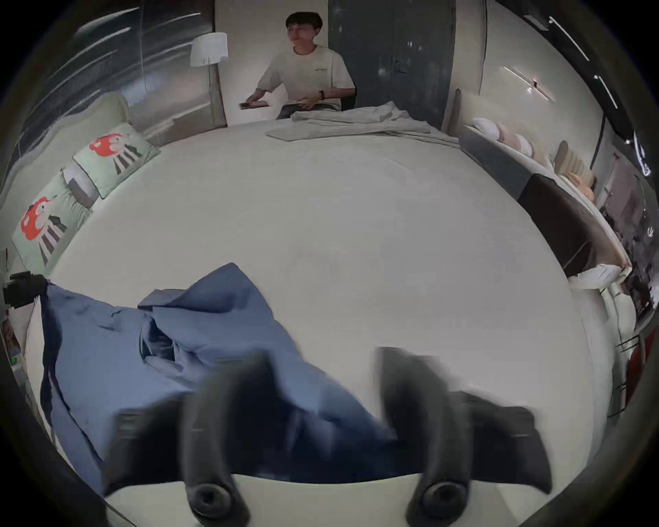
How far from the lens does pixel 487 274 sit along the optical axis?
0.181m

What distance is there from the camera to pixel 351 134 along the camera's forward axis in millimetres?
492

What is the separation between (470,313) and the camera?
0.500 feet

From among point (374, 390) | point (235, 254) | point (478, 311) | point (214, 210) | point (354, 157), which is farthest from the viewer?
point (354, 157)

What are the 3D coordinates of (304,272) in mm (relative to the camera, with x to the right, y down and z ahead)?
(-24, 7, 182)

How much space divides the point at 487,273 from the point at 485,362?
0.356ft

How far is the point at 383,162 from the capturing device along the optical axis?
0.356 metres

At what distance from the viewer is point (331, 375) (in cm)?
12.5

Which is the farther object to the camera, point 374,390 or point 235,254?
point 235,254

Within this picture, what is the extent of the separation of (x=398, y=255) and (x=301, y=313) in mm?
114

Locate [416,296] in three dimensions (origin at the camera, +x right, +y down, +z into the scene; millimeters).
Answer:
(80, 29, 165)

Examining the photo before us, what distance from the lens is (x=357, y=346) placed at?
0.138 metres

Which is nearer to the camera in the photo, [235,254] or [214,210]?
[235,254]

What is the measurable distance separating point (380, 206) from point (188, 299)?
0.252 metres

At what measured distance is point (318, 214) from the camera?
237mm

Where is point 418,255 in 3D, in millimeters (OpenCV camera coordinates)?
(95, -9, 196)

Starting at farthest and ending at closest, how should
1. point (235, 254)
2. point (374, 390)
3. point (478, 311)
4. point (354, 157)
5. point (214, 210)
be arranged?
1. point (354, 157)
2. point (214, 210)
3. point (235, 254)
4. point (478, 311)
5. point (374, 390)

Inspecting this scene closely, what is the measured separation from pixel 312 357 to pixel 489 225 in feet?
1.043

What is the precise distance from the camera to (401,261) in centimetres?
19.1

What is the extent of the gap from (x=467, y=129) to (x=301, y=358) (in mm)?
2545

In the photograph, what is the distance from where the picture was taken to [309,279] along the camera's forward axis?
177 millimetres

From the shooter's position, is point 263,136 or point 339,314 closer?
point 339,314

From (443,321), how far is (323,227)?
0.159 meters
